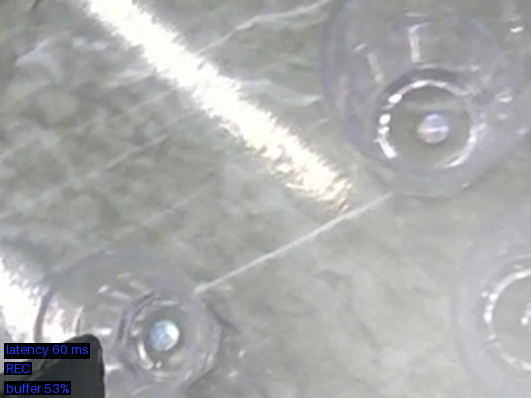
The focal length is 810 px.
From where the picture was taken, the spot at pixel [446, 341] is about 35 cm away.
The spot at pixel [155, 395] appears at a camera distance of 37 cm.
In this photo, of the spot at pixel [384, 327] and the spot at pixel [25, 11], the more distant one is the spot at pixel [25, 11].
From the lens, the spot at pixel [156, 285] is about 38 cm away.
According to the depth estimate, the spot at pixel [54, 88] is 41 cm from the camera.
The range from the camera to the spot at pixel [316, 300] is 37 cm.
